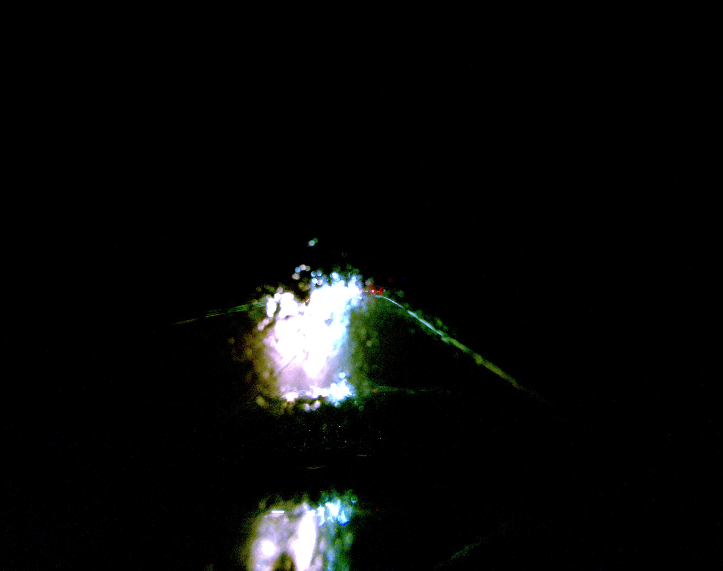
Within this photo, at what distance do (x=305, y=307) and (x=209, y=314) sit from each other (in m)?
5.04

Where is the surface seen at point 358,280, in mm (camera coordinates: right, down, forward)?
(-727, -268, 25184)

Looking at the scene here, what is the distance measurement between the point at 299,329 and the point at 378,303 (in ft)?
39.1

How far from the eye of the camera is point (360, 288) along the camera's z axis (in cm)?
2517

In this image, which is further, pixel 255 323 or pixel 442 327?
pixel 255 323

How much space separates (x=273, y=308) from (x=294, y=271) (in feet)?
83.5

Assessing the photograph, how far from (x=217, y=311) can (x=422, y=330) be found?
25.5 ft

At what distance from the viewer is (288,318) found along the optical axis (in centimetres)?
1395

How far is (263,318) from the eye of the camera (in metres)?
14.0

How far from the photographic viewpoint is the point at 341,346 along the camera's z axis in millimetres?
6747

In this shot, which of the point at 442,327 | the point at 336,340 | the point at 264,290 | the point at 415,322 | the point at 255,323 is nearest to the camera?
the point at 336,340

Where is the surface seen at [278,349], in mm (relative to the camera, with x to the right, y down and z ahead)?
(-2189, 1611, 6720)

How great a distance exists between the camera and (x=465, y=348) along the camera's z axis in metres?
6.34

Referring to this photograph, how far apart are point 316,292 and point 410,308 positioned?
5.37m

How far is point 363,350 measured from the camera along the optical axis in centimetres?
664

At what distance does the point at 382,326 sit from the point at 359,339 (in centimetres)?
238

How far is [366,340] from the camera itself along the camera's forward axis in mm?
7478

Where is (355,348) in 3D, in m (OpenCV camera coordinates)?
(-0.28, 1.59, 6.80)

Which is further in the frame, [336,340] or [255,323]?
[255,323]

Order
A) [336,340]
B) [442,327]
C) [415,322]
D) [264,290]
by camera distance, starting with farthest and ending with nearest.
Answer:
1. [264,290]
2. [415,322]
3. [442,327]
4. [336,340]

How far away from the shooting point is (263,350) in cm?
683

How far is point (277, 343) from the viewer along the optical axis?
7.46 metres
